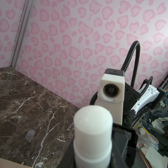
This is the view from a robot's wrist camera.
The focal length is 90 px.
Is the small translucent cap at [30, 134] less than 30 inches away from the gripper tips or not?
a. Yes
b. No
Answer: a
